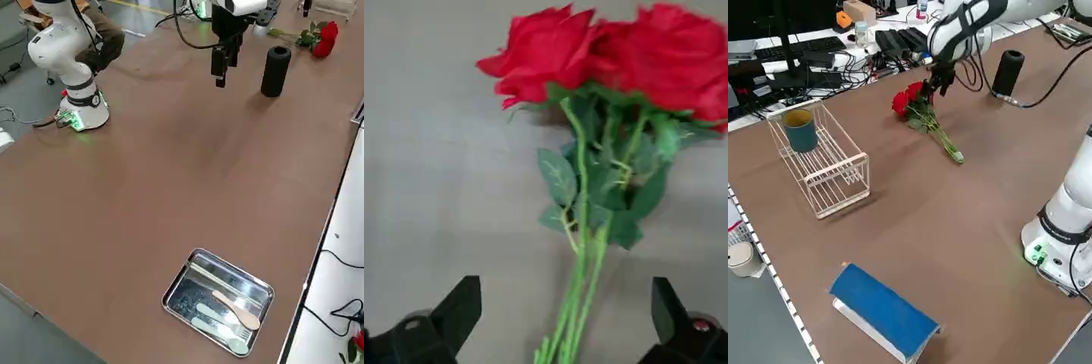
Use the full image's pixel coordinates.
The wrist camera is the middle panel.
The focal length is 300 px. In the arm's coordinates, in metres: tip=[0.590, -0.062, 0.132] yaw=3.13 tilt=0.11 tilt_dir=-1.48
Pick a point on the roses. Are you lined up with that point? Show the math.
Roses: at (629, 57)
Going straight down, the gripper lands at: (577, 239)
Gap right in the picture ≈ 0.036 m
Gap up in the picture ≈ 0.128 m
Picture right, in the arm's axes = (cos(yaw), sin(yaw)) = (cos(3.13), sin(3.13)) = (-1.000, 0.012)
Picture up, in the arm's axes = (-sin(yaw), cos(yaw)) = (-0.012, -1.000)
Move = gap right × picture right + gap up × picture up = 0.036 × (-1.000, 0.012) + 0.128 × (-0.012, -1.000) = (-0.038, -0.128) m
Goal = tip + move = (0.590, -0.062) + (-0.038, -0.128) = (0.552, -0.190) m
Length of the move = √((-0.038)² + (-0.128)²) = 0.134 m
Lined up (within 0.02 m)? 0.134 ≥ 0.02, so no
